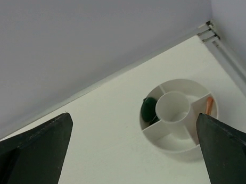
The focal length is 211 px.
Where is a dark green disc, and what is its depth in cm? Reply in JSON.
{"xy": [150, 111], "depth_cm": 42.5}
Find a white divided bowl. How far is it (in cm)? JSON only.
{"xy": [177, 145], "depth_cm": 42.2}
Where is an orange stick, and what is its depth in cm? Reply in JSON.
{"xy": [209, 104], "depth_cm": 38.3}
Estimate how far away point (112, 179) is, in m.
0.466
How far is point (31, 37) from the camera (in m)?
0.491
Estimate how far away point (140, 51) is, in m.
0.622
